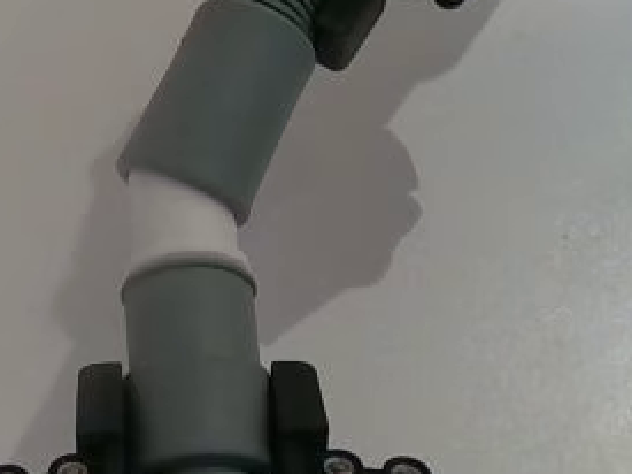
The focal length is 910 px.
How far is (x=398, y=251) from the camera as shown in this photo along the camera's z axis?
288mm

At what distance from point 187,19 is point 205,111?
190 mm

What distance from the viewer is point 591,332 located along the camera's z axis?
10.96 inches

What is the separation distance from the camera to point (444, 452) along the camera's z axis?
0.246 metres

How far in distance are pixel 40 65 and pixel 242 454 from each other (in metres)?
0.227

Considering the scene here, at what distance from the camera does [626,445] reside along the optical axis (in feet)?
0.839

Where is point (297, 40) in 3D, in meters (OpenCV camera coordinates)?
(-0.004, -0.039, 0.184)

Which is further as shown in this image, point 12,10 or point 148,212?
point 12,10

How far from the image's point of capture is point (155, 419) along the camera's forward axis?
0.472 ft

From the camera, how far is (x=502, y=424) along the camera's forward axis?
25.4 centimetres

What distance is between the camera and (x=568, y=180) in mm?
315

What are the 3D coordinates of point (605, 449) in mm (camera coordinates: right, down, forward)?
(76, 57, 254)

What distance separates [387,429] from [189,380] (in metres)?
0.113

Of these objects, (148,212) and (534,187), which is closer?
(148,212)

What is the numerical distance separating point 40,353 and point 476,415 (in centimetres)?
12.3

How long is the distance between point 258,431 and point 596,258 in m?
0.179

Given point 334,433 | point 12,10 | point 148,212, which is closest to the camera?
point 148,212

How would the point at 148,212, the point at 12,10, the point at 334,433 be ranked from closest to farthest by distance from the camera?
the point at 148,212 → the point at 334,433 → the point at 12,10

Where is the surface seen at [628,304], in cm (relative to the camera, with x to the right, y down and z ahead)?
(9.1, 2.1, 28.6)

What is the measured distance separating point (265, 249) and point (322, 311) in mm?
28

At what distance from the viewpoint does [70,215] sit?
0.929 feet

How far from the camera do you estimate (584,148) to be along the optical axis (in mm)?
326

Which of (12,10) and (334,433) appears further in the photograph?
(12,10)
